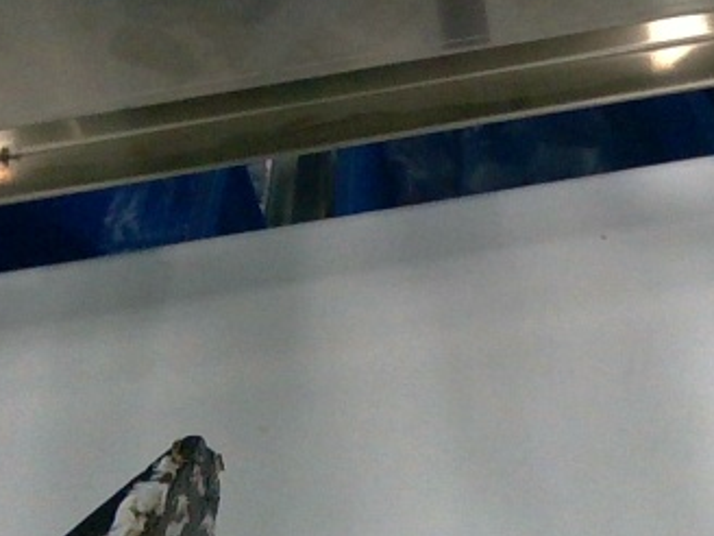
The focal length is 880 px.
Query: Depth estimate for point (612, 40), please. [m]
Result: 0.291 meters
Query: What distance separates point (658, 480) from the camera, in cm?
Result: 30.0 centimeters
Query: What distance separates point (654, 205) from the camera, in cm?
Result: 37.1 centimeters
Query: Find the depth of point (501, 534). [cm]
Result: 30.3 centimeters
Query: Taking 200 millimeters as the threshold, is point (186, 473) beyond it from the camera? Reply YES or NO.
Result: NO
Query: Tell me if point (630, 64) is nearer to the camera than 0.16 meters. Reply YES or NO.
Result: NO
